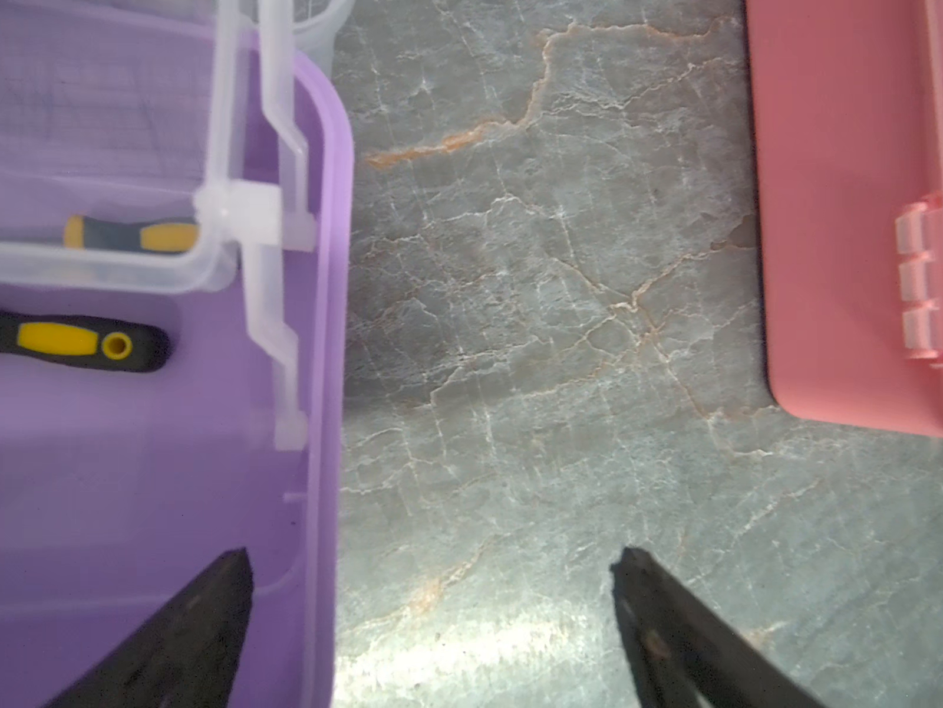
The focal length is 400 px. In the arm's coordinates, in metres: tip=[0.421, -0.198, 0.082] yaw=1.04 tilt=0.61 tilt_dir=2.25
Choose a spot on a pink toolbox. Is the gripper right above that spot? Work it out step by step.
Pink toolbox: at (869, 72)
Spot straight below the gripper: (385, 500)
Offset right in the picture ≈ 0.190 m
Offset up in the picture ≈ 0.161 m
Picture right, in the arm's axes = (cos(yaw), sin(yaw)) = (cos(1.04), sin(1.04)) = (0.506, 0.862)
Picture up, in the arm's axes = (-sin(yaw), cos(yaw)) = (-0.862, 0.506)
Move = offset right × picture right + offset up × picture up = 0.190 × (0.506, 0.862) + 0.161 × (-0.862, 0.506) = (-0.043, 0.245) m
New position = tip + move = (0.421, -0.198) + (-0.043, 0.245) = (0.378, 0.047) m
Distance to move = √((-0.043)² + 0.245²) = 0.249 m
Lined up (within 0.02 m)? 0.249 ≥ 0.02, so no
